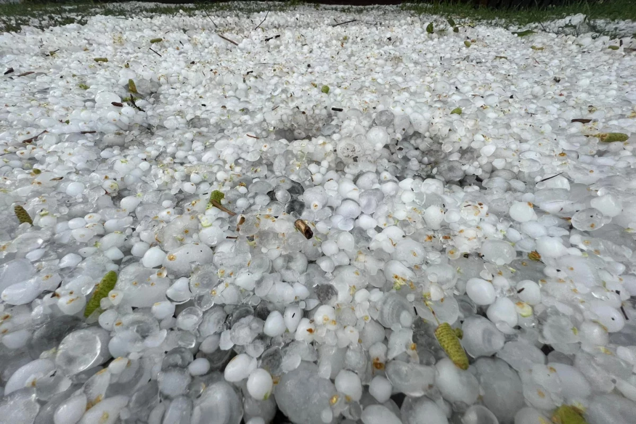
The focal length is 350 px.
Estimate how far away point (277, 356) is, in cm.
11.2
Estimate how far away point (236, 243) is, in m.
0.142
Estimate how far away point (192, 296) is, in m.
0.128
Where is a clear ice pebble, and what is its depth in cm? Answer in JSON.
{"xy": [82, 350], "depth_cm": 10.7}
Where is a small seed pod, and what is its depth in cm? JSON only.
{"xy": [100, 292], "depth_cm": 12.0}
